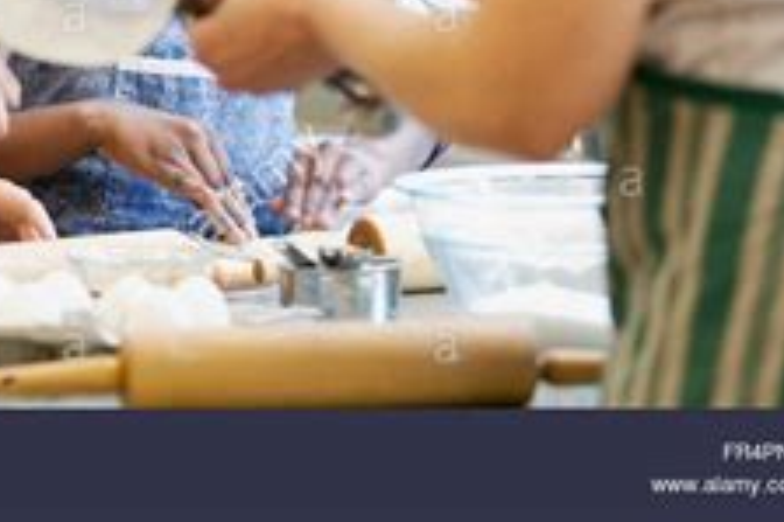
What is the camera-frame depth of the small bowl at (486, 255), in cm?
366.5
